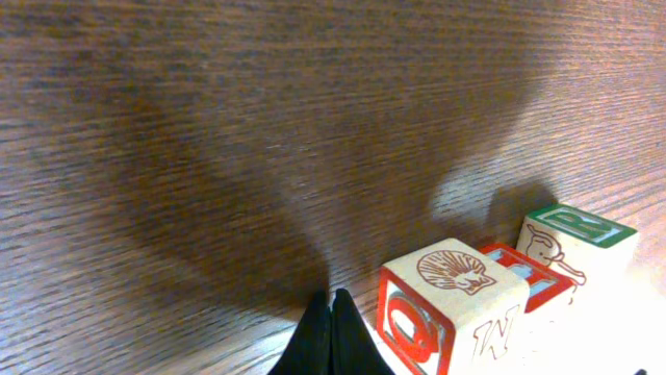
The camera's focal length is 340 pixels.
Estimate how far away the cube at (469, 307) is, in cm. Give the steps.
True size ≈ 4.1 cm
Endpoints: (378, 303), (523, 310)
Size in the image = sqrt((523 - 378)^2 + (310 - 303)^2) = 145 px
Depth = focal length * true size / size in the image = 340 * 4.1 / 145 = 9.6 cm
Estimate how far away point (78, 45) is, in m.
0.051
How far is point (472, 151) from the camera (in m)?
0.109
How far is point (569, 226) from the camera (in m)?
0.132
